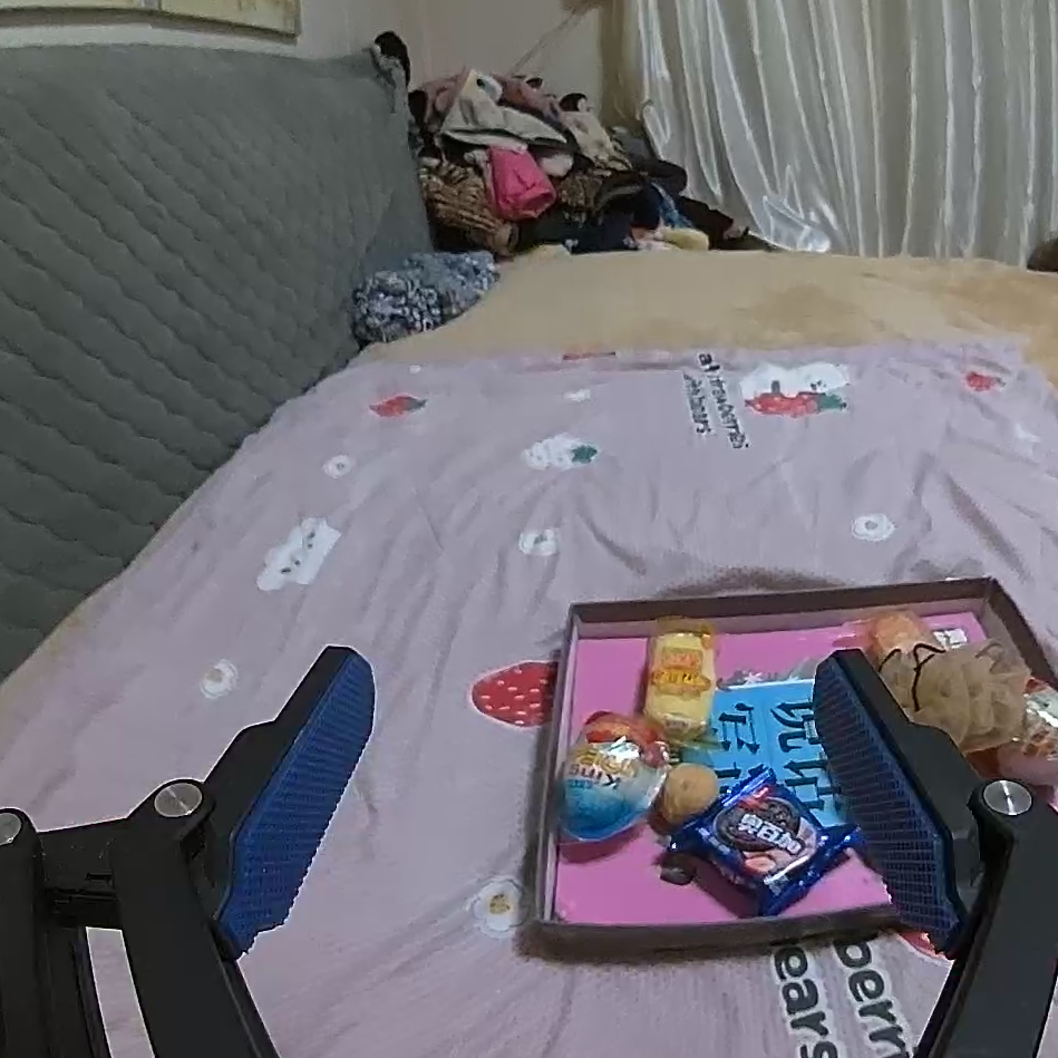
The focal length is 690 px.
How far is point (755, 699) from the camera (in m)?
0.406
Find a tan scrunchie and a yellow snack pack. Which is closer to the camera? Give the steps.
Tan scrunchie: at (974, 691), depth ≈ 29.3 cm
Yellow snack pack: at (681, 677), depth ≈ 39.6 cm
Comparison: 29.3 < 39.6
Closer: tan scrunchie
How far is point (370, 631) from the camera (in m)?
0.472
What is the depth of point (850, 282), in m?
1.267
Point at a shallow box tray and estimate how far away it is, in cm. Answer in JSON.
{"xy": [779, 602], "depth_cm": 45.2}
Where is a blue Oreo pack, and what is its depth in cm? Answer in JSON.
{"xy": [763, 838], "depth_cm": 29.4}
